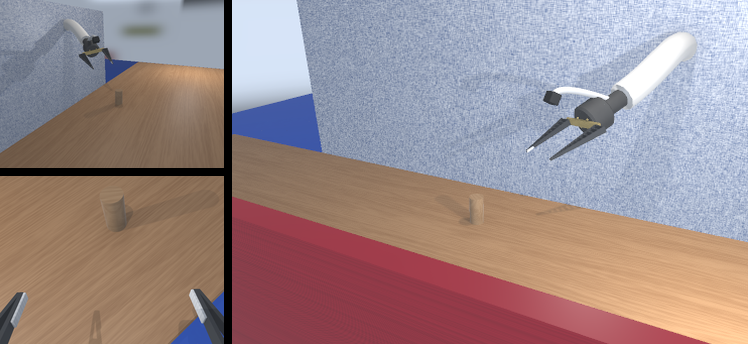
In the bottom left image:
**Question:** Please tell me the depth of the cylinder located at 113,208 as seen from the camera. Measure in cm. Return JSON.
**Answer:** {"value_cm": 22.7}

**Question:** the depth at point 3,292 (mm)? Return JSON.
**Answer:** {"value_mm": 249}

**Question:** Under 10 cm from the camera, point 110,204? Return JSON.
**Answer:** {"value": false}

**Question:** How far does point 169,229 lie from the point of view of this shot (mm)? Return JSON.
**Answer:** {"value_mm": 260}

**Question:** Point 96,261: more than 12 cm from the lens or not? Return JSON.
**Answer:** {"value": true}

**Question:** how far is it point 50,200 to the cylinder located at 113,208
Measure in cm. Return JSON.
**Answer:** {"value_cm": 14.3}

